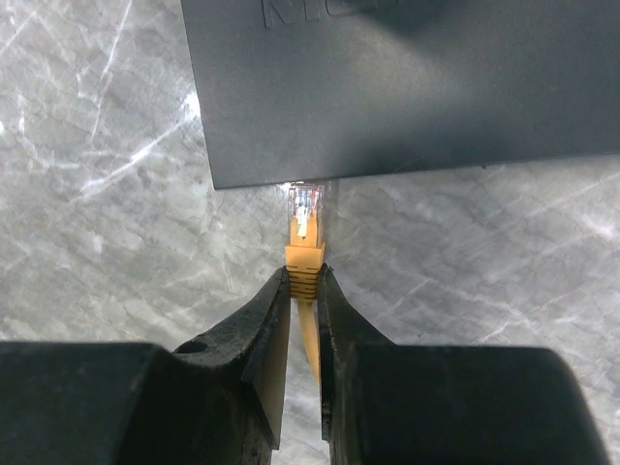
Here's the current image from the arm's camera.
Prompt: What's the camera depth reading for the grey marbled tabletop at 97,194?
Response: 16.1 cm

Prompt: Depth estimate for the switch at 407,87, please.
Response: 10.5 cm

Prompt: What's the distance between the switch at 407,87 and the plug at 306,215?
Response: 5.2 cm

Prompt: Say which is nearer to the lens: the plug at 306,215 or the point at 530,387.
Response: The point at 530,387

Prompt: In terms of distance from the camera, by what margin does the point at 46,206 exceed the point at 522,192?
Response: 4.0 cm

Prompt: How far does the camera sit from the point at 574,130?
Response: 10.0 cm

